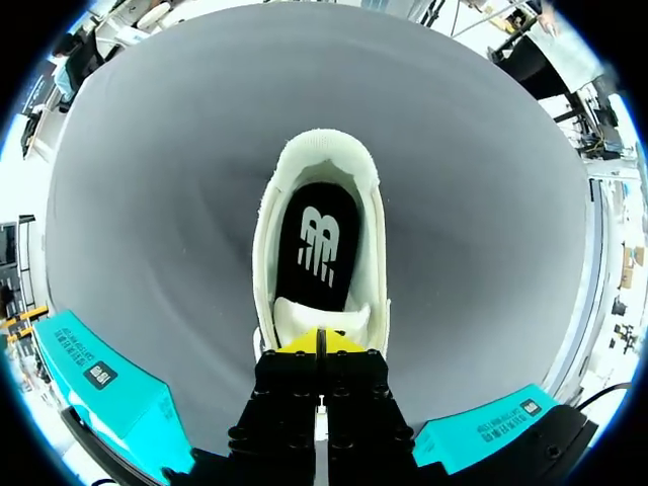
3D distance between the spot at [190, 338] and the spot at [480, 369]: 41 cm
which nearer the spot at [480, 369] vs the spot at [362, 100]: the spot at [362, 100]
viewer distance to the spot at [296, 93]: 19 cm
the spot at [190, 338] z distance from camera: 21 cm
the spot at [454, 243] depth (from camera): 21 cm
